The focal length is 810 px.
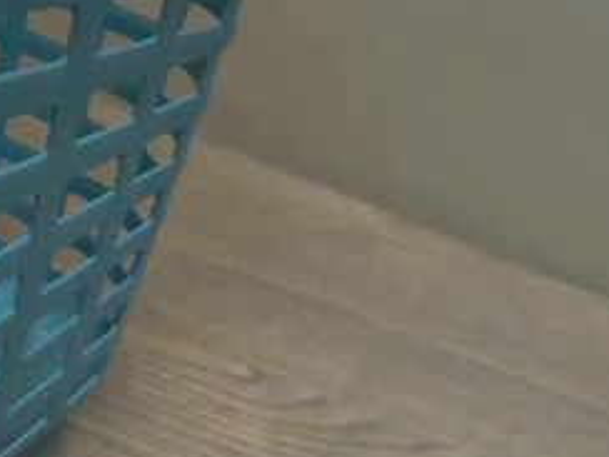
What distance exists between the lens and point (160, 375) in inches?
15.07

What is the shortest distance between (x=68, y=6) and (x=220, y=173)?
1.432ft

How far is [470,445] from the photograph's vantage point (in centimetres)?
40.3

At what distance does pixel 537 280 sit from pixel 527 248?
35 millimetres

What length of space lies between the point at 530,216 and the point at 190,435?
0.362 m

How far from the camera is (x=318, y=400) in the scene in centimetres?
39.9

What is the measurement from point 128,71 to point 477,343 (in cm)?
34.8

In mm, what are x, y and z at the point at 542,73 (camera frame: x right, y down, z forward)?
(170, -110, 582)

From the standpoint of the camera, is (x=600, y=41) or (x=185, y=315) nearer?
(x=185, y=315)

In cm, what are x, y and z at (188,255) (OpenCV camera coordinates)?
(-6.9, 1.7, 48.7)

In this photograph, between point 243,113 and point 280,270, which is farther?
point 243,113

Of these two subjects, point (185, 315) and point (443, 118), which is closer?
point (185, 315)

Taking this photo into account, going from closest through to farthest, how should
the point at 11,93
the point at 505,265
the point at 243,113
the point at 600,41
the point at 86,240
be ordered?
the point at 11,93
the point at 86,240
the point at 600,41
the point at 505,265
the point at 243,113

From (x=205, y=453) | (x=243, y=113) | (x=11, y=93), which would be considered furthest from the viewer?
(x=243, y=113)

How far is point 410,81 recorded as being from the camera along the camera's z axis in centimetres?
61.1

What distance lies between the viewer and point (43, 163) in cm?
18.8

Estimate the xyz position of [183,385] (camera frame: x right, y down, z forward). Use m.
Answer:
(-0.057, 0.074, 0.380)

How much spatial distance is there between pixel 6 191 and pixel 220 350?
0.801 ft

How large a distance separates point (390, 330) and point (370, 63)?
229 mm

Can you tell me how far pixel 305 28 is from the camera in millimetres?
621

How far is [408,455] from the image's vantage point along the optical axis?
1.253ft

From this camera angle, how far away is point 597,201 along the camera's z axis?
601 millimetres

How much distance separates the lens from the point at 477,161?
0.616m
